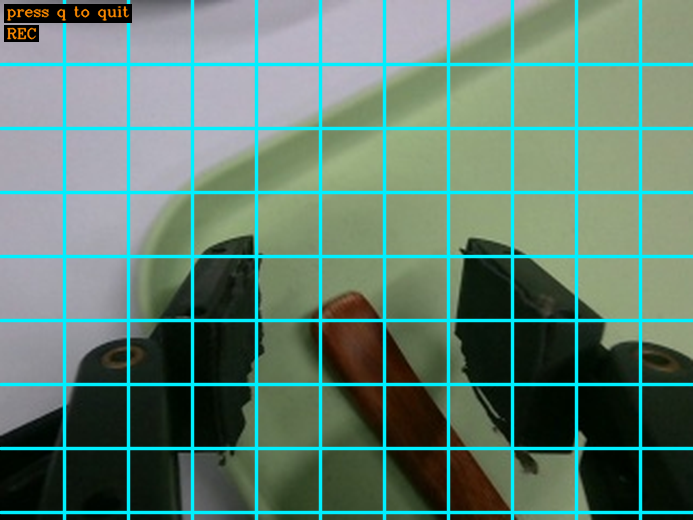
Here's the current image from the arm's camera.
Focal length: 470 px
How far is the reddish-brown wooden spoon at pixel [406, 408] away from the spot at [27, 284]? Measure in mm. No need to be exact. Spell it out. one hundred millimetres
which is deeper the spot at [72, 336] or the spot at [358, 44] the spot at [358, 44]
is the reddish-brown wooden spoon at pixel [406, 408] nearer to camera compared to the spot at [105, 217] yes
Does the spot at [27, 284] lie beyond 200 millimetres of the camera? no
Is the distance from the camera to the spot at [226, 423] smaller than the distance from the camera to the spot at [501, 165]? yes
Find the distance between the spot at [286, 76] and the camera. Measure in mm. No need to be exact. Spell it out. one hundred sixty millimetres
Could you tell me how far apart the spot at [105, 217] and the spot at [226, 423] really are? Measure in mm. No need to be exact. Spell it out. eighty-one millimetres
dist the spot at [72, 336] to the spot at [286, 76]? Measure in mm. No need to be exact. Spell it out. one hundred six millimetres
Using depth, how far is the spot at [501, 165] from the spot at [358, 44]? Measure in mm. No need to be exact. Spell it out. seventy millimetres
